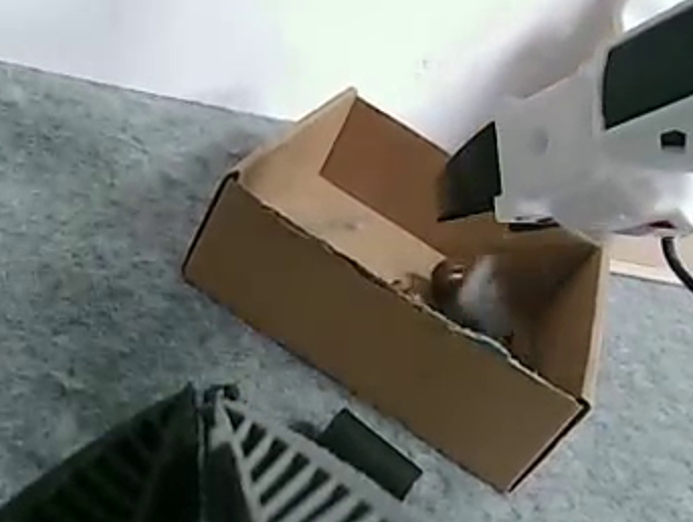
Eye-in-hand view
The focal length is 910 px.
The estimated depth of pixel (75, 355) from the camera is 287 millimeters.
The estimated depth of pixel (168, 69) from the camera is 462 millimeters.
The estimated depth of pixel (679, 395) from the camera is 477 millimeters.
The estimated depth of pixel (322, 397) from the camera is 333 millimeters.
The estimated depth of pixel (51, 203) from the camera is 347 millimeters.
